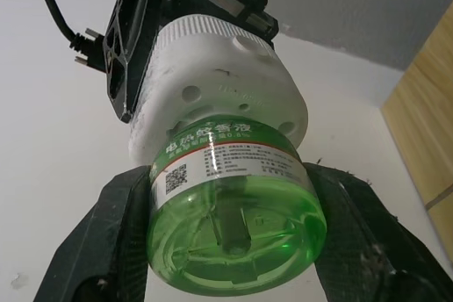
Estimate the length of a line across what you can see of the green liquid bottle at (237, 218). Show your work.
Physical size ≈ 4.7 cm
Edges: (237, 117), (237, 295)
Apparent size = 295 − 117 = 178 px
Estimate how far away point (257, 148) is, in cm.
7.9
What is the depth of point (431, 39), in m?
0.45
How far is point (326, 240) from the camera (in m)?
0.08
